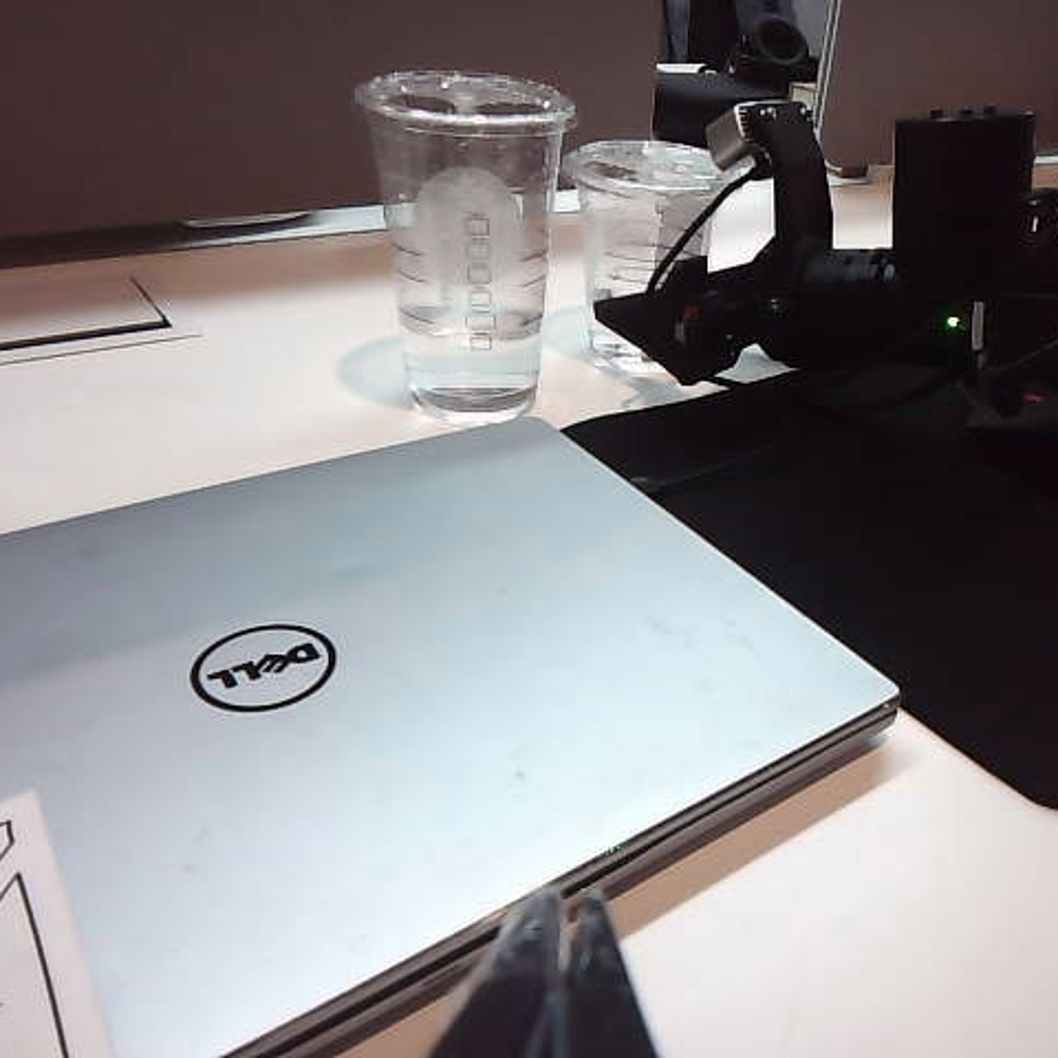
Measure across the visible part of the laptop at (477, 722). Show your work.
Actual size ≈ 23.0 cm
Edge pixels: (47, 820), (836, 641)
Apparent size = sqrt((836 - 47)^2 + (820 - 641)^2) = 809 px
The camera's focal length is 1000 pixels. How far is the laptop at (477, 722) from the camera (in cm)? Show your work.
Depth = focal length * actual size / apparent size = 1000 * 23.0 / 809 = 28.4 cm
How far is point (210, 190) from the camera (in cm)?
66.2
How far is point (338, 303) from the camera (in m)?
0.61
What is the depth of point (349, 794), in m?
0.26
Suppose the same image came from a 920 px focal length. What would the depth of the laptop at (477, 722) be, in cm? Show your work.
Depth = focal length * actual size / apparent size = 920 * 23.0 / 809 = 26.2 cm
